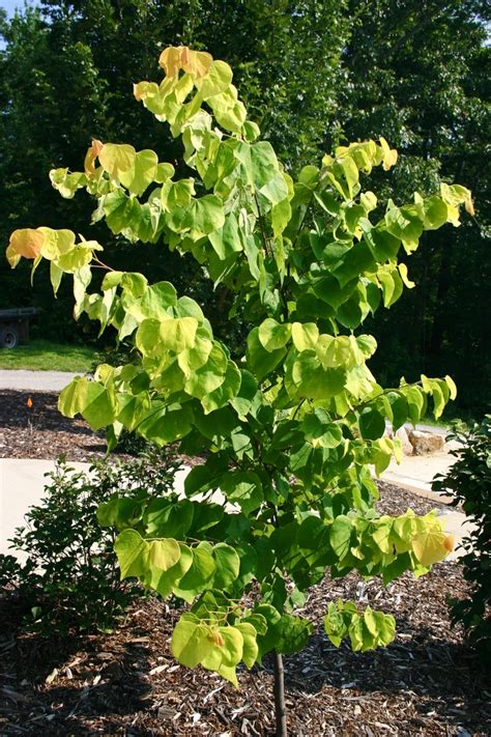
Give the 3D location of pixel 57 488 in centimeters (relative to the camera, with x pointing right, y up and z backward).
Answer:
(-100, -64, -380)

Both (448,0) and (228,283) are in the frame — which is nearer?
(228,283)

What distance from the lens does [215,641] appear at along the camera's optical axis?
5.04 ft

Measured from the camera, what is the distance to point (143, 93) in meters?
1.88

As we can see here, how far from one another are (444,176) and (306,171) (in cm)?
2161

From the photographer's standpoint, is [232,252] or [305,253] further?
[305,253]

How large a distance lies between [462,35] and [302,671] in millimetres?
20937

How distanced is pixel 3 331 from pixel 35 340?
79.6 inches

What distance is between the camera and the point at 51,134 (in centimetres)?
955

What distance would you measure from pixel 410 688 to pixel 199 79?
290cm

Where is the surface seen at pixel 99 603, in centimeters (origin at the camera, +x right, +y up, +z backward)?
(-70, -113, -343)

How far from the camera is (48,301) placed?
2092 cm

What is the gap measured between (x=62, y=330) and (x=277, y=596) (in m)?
19.5

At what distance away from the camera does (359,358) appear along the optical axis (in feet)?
5.91

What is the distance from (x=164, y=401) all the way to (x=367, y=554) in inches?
29.5

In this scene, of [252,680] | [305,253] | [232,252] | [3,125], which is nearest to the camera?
[232,252]

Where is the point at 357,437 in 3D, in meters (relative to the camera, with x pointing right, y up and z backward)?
(0.45, -0.28, -2.86)

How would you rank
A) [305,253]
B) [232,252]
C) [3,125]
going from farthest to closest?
[3,125] > [305,253] > [232,252]

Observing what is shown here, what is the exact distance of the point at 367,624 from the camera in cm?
240

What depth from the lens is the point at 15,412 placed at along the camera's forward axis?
923 centimetres

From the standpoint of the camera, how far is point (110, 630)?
11.4 ft

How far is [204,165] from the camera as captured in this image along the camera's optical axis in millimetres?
2055

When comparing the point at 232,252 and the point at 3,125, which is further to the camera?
the point at 3,125
